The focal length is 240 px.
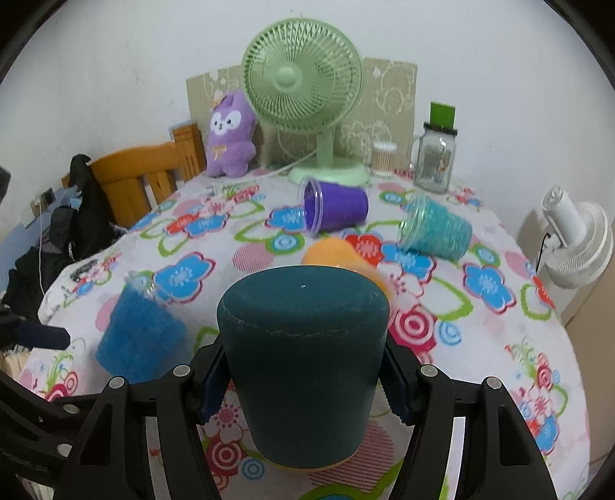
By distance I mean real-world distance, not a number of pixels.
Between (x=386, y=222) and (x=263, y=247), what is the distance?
182 millimetres

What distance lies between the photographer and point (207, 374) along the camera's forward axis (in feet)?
0.251

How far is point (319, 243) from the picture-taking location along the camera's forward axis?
21.6cm

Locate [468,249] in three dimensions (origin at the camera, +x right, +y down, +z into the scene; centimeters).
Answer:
(23.3, -2.0, 28.0)

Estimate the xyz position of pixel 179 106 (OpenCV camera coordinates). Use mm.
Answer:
(-370, -460, 509)

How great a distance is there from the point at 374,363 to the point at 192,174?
696mm

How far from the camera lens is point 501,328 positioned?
0.177m

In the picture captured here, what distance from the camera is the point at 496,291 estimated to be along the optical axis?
0.705 feet

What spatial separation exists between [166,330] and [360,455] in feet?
0.555

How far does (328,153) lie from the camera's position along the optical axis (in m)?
0.454

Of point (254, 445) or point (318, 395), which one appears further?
point (254, 445)

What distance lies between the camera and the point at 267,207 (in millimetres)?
389

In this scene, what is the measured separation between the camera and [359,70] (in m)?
0.259

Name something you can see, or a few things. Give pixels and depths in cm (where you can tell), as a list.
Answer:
- round table [500, 346]: 16.1 cm
- green desk fan [304, 77]: 27.4 cm
- wooden chair [146, 173]: 62.6 cm
- purple cup [334, 210]: 28.1 cm
- glass jar [434, 162]
- white fan [577, 246]

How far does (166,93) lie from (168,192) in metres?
0.333

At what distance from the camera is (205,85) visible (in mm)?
467

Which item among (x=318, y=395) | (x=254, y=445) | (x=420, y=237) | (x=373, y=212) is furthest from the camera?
(x=373, y=212)

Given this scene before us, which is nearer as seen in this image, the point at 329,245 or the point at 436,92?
the point at 329,245
